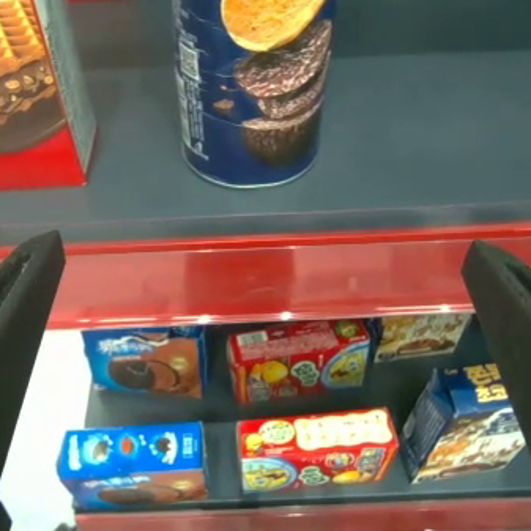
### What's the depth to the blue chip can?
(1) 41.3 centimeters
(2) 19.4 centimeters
2

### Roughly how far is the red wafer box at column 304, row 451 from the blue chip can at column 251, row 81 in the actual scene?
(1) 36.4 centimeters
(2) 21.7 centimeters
1

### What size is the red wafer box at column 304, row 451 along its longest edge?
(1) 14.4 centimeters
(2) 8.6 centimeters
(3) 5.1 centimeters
1

